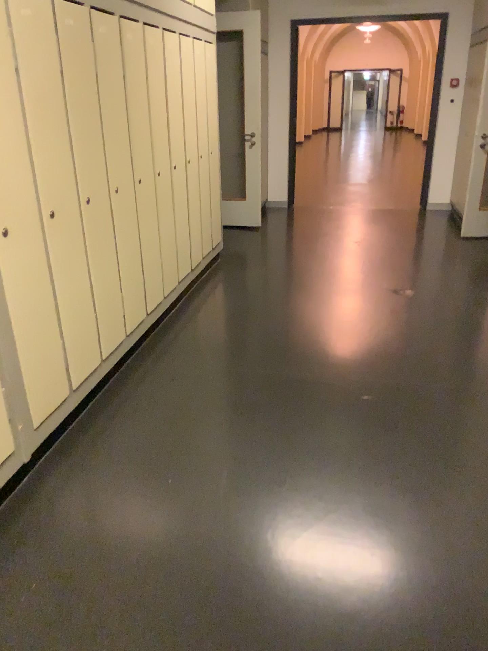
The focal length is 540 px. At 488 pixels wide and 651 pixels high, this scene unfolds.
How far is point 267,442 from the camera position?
2.35 metres

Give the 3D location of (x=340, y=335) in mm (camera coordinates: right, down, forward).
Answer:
(609, 108, 3357)

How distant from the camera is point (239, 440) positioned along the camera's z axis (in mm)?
2371

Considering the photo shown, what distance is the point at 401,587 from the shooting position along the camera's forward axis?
5.39ft

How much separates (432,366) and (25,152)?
2.27m

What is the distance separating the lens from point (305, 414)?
255cm

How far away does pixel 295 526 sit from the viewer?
74.1 inches

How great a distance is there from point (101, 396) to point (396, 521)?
60.3 inches

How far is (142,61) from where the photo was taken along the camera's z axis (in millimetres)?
2912

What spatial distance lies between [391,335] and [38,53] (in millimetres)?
2423

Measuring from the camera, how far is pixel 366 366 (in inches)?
118

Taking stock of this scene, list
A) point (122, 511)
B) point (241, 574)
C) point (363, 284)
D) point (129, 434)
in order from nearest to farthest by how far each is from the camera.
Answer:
point (241, 574)
point (122, 511)
point (129, 434)
point (363, 284)

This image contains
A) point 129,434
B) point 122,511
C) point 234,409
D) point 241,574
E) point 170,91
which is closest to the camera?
point 241,574

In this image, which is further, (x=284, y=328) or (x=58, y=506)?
(x=284, y=328)

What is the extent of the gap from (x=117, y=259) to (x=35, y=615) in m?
1.70

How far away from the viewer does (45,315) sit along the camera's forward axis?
215cm

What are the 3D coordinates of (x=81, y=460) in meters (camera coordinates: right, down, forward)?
(-0.67, 0.59, 2.24)

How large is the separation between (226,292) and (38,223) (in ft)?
7.09

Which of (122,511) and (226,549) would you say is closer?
(226,549)

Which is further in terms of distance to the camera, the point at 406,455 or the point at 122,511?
the point at 406,455

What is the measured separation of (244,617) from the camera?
61.5 inches

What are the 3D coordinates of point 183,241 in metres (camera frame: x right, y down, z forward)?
(-0.43, -0.55, 3.84)

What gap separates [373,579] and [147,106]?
2.60 meters
